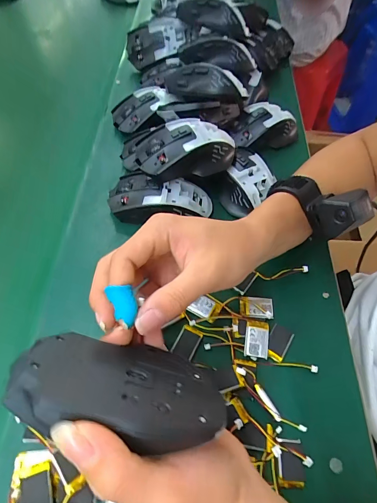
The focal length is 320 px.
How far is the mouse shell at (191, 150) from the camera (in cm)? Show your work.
Edges: (135, 156), (235, 144)
Actual span ~ 11.4 cm
Span in the image = sqrt((235 - 135)**2 + (156 - 144)**2) = 101 px
Depth = focal length * actual span / span in the image = 320 * 11.4 / 101 = 36.1 cm
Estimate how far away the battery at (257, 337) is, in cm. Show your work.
Edges: (257, 320), (254, 359)
Actual span ~ 3.5 cm
Span in the image = sqrt((257 - 254)**2 + (359 - 320)**2) = 39 px
Depth = focal length * actual span / span in the image = 320 * 3.5 / 39 = 28.7 cm
